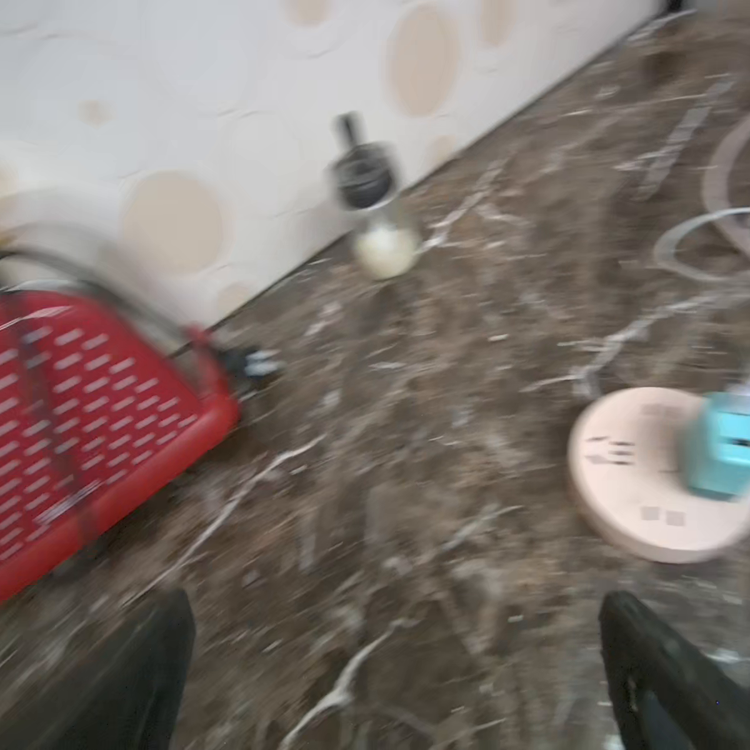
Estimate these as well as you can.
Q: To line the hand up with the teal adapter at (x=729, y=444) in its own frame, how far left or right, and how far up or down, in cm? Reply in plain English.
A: The in-plane displacement from the gripper axis to the teal adapter at (x=729, y=444) amounts to 17.1 cm right and 3.9 cm down.
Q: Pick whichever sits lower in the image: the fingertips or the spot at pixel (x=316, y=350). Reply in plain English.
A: The fingertips are lower in the image.
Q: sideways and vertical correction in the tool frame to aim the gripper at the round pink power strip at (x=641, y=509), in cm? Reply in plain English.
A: To center the round pink power strip at (x=641, y=509) on the tool axis, the gripper moves 14.8 cm right and 9.3 cm down.
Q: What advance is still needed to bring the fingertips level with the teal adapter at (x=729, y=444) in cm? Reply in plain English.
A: Counting only the direction the gripper points, the teal adapter at (x=729, y=444) is ahead of the jaw tips by 11.3 cm.
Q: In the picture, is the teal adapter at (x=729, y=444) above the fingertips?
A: Yes.
